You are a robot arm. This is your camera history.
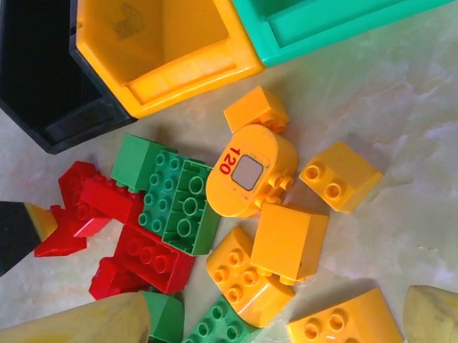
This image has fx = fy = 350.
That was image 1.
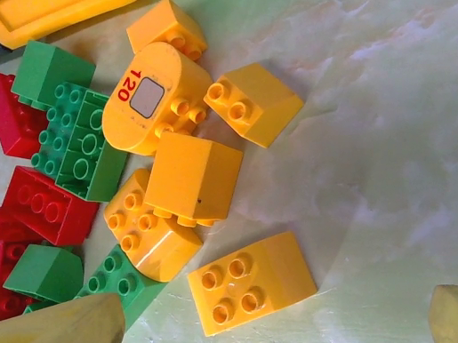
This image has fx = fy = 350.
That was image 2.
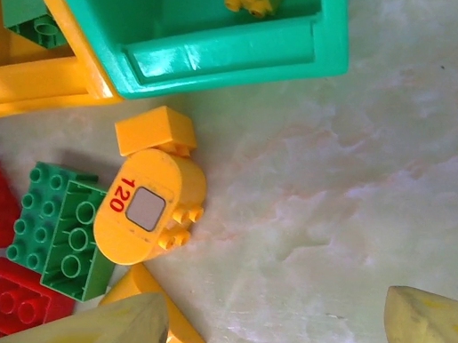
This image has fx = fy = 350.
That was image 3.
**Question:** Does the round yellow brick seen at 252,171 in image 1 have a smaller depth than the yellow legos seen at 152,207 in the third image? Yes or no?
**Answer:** No

